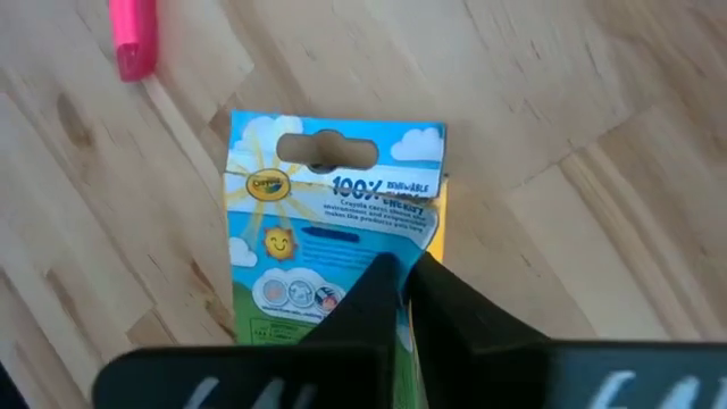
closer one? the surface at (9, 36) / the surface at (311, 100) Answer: The surface at (311, 100)
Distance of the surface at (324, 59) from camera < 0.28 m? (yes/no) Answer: Yes
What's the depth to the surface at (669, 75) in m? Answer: 0.09 m
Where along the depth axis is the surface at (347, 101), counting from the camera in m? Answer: 0.12 m
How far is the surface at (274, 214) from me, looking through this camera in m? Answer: 0.11 m
